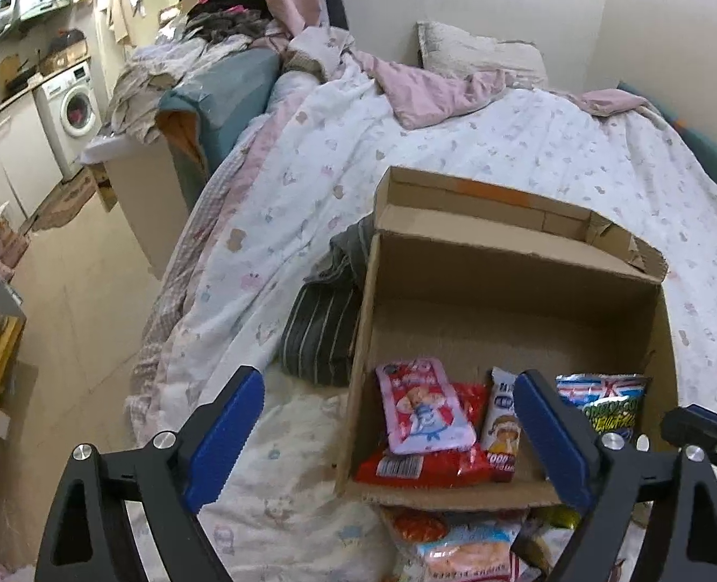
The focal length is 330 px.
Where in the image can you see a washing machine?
(77, 108)

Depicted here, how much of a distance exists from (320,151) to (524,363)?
414 mm

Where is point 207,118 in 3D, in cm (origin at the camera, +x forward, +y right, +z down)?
(35.6, -20.1, -21.9)

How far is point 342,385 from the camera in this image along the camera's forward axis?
0.305 meters

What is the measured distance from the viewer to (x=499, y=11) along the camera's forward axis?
104.1 cm

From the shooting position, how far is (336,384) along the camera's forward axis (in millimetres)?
305

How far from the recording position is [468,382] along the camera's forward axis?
0.955 ft

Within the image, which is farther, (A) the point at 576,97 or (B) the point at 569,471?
(A) the point at 576,97

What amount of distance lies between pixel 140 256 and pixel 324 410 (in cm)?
123.6

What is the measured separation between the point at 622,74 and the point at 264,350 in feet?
6.213

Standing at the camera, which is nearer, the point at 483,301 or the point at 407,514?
the point at 407,514

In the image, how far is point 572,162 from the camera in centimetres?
57.9

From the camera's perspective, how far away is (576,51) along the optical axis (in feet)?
3.639

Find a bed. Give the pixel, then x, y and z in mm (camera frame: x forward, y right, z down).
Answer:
(573, 150), at (616, 506, -335)

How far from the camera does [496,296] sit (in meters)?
0.294

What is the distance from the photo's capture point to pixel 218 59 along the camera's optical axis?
49.7cm

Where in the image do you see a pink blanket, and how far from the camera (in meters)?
[439,92], 0.725 meters

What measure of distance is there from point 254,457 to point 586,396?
29.6cm

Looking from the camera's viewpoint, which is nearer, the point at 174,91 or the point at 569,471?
the point at 569,471

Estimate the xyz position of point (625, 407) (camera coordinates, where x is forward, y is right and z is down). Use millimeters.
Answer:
(215, 239, 110)
